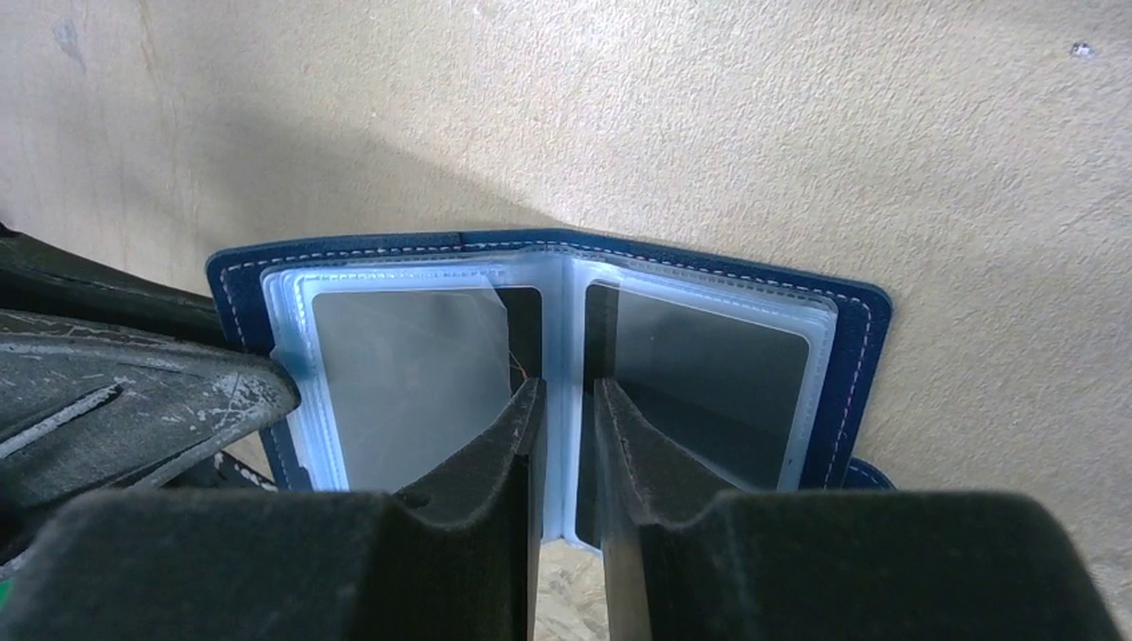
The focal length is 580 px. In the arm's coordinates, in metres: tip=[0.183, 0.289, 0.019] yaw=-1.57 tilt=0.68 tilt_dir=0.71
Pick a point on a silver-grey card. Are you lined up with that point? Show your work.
Silver-grey card: pixel (401, 379)
Going straight down, the gripper lands at: (578, 382)
Offset right in the image ≈ -0.039 m
Offset up in the image ≈ 0.002 m
Image right, in the arm's axes = (cos(yaw), sin(yaw)) = (cos(-1.57), sin(-1.57)) = (0.001, -1.000)
Image up, in the arm's axes = (-sin(yaw), cos(yaw)) = (1.000, 0.001)
Move = offset right × image right + offset up × image up = -0.039 × (0.001, -1.000) + 0.002 × (1.000, 0.001) = (0.002, 0.039) m
Goal = tip + move = (0.183, 0.289) + (0.002, 0.039) = (0.185, 0.328) m
Distance to move = √(0.002² + 0.039²) = 0.039 m
Lined up (within 0.02 m)? 0.039 ≥ 0.02, so no
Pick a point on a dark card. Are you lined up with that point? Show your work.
Dark card: pixel (694, 387)
Going straight down, the gripper lands at: (578, 382)
Offset right in the image ≈ 0.031 m
Offset up in the image ≈ 0.005 m
Image right, in the arm's axes = (cos(yaw), sin(yaw)) = (cos(-1.57), sin(-1.57)) = (0.001, -1.000)
Image up, in the arm's axes = (-sin(yaw), cos(yaw)) = (1.000, 0.001)
Move = offset right × image right + offset up × image up = 0.031 × (0.001, -1.000) + 0.005 × (1.000, 0.001) = (0.005, -0.031) m
Goal = tip + move = (0.183, 0.289) + (0.005, -0.031) = (0.188, 0.258) m
Distance to move = √(0.005² + (-0.031)²) = 0.031 m
Lined up (within 0.02 m)? 0.031 ≥ 0.02, so no
